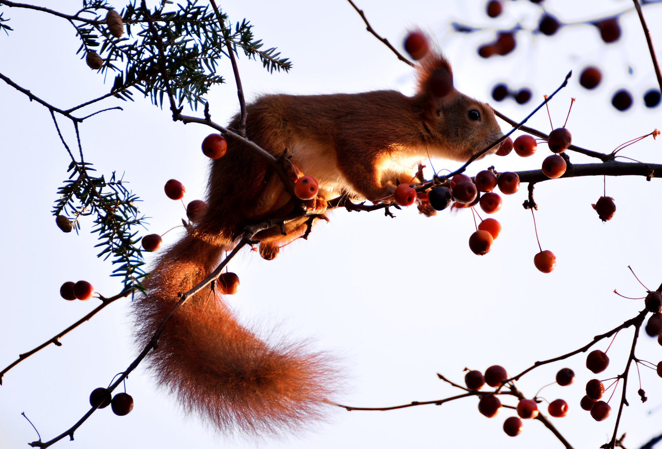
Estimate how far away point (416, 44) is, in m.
4.700
